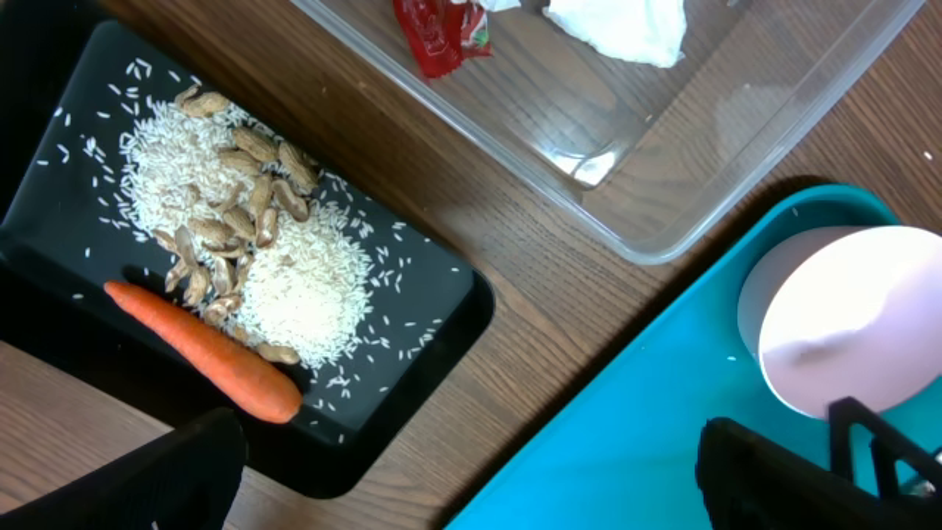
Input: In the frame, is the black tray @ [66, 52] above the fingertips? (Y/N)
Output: Y
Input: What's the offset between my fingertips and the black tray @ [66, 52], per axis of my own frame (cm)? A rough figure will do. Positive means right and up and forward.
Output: [-21, 6, 20]
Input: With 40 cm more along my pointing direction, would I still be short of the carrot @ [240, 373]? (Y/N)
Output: N
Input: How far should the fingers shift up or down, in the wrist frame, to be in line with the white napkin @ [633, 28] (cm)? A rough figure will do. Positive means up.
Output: 7
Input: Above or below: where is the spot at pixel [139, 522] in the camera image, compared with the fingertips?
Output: below
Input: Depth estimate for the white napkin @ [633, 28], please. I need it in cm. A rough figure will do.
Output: 25
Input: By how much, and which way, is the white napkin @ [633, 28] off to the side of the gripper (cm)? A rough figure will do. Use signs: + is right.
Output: 8
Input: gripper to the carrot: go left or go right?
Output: left
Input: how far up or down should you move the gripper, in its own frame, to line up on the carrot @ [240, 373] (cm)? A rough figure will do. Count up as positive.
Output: -12
